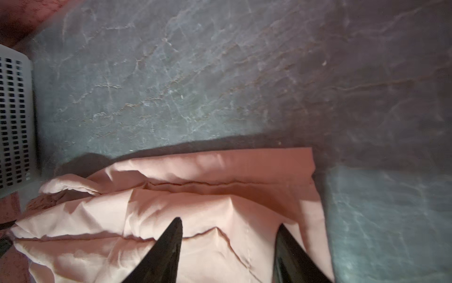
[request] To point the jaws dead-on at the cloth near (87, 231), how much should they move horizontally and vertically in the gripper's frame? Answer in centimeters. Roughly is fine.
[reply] The gripper should go 19 cm to the left and 12 cm down.
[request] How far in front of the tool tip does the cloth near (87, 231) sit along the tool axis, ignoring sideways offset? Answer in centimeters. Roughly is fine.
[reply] Estimated 8 cm.
